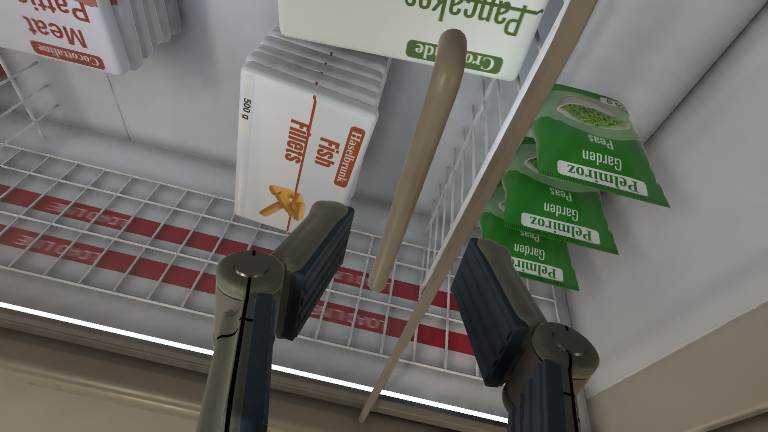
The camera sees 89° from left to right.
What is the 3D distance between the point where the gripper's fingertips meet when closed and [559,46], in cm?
11.0

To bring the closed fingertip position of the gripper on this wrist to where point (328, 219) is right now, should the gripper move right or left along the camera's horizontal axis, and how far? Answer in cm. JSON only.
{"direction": "left", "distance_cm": 2.3}

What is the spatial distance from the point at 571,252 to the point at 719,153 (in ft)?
1.080

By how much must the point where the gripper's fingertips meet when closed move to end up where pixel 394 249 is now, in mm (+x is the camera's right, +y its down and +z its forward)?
(0, 3, 97)

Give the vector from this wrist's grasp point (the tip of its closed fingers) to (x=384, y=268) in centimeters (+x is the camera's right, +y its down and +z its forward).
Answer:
(-0.6, 1.6, 11.1)

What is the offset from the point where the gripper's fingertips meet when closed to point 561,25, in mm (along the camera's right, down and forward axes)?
(64, -92, 30)

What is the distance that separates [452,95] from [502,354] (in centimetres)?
9.8

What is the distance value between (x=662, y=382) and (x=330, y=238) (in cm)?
57.5

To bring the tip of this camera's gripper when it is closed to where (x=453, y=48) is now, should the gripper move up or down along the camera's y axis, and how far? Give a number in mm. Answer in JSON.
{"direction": "up", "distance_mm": 80}

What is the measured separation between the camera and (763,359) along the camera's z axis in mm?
389

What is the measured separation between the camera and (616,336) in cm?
59.9

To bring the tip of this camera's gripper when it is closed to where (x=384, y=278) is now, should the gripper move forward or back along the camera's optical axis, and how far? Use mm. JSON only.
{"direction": "forward", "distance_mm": 119}

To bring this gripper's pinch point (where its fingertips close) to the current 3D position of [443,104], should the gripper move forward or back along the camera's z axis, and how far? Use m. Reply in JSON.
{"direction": "forward", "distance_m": 0.028}

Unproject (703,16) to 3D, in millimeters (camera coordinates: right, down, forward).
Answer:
(410, -256, 502)

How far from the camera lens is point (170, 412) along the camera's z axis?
54.9cm

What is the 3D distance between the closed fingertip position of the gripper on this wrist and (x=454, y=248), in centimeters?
13.5

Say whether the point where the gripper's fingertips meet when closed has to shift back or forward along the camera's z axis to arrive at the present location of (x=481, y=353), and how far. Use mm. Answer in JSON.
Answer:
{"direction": "back", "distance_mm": 18}

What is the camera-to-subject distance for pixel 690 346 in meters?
0.472

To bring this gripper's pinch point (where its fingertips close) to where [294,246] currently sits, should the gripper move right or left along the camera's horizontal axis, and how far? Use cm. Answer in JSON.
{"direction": "left", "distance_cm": 2.9}

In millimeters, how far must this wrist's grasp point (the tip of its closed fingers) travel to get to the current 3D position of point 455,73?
76
